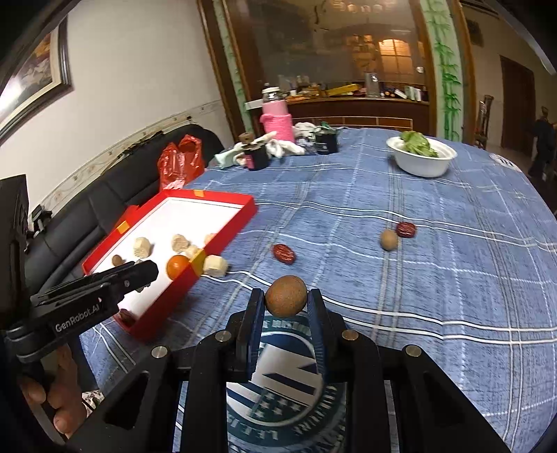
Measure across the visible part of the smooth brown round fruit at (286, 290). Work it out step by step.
Real span ≈ 2.5 cm
Edges: (286, 275), (286, 317)
Span in the image = 317 - 275 = 42 px
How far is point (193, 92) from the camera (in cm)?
136.7
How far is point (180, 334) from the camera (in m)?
0.183
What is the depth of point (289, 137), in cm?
55.2
